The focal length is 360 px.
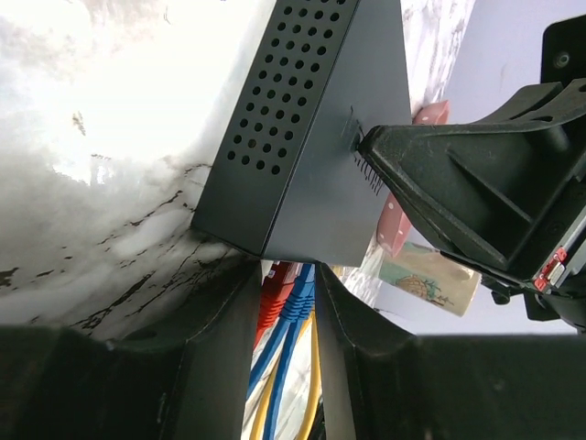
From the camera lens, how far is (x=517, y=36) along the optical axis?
0.535 m

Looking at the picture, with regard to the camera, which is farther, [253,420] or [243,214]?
[253,420]

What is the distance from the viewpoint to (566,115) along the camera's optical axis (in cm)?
15.0

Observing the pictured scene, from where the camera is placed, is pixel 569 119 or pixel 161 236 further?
pixel 569 119

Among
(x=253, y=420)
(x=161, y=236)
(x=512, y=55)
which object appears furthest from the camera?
(x=512, y=55)

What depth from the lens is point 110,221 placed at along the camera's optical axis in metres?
0.079

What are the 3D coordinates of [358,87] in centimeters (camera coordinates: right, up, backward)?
(2.1, 4.6, -12.1)

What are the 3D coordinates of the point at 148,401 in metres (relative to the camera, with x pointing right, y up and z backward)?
(-0.020, -0.024, -0.049)

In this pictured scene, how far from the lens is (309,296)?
180 millimetres

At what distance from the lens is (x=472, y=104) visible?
58.4cm

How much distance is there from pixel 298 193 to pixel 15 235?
0.068m

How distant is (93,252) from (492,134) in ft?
0.501

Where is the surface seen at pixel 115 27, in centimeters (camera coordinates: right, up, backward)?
(-3.3, 3.6, -6.5)

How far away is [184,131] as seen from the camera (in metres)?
0.090

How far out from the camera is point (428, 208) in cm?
14.7

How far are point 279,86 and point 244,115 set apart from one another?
1.3 centimetres

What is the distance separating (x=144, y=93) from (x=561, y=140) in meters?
0.167

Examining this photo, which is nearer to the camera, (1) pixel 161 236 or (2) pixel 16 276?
(2) pixel 16 276

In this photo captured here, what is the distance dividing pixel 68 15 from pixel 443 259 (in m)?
0.534

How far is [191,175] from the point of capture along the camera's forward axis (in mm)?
98

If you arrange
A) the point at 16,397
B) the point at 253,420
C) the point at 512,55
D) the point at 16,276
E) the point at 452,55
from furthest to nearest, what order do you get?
1. the point at 512,55
2. the point at 452,55
3. the point at 253,420
4. the point at 16,276
5. the point at 16,397

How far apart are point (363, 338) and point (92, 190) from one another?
0.062 metres

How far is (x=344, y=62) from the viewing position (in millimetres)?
103
